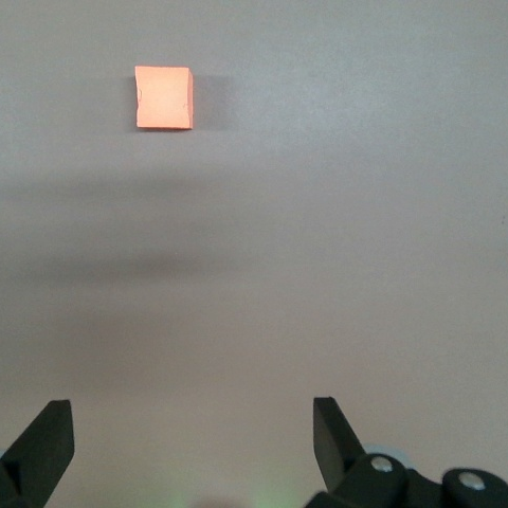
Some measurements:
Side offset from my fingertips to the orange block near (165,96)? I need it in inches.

Left 1.9 inches

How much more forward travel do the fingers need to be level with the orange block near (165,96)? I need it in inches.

12.4 inches

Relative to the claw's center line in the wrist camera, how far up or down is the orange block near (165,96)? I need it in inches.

Up 7.9 inches

